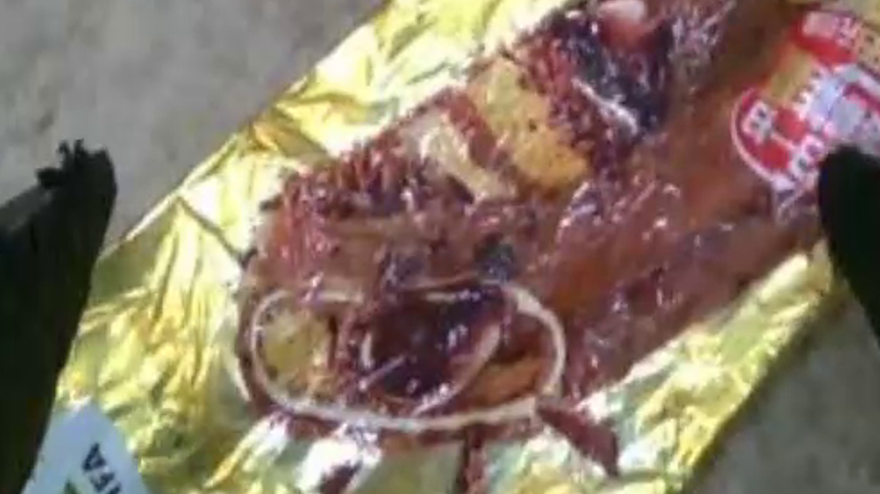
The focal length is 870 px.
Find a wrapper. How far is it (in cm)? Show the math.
Location: (401, 367)
Edges: (262, 114), (692, 475)
Size in the image = √((692 − 262)² + (475 − 114)²) = 561 px
Real size ≈ 8.5 cm
Depth = focal length × real size / size in the image = 870 × 8.5 / 561 = 13.2 cm
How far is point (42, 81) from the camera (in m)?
0.179
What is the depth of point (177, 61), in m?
0.172
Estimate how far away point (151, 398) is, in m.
0.141
